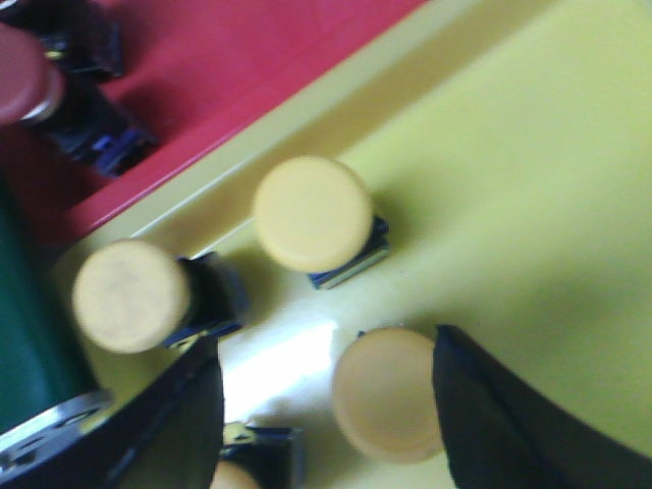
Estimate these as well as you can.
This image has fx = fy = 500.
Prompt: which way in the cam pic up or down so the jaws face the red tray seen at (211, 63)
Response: Up

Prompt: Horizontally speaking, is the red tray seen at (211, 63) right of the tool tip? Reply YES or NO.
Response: NO

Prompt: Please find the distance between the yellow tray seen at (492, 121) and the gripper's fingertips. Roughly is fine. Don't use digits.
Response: Sixteen centimetres

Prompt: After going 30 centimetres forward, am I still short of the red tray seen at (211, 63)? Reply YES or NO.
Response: NO

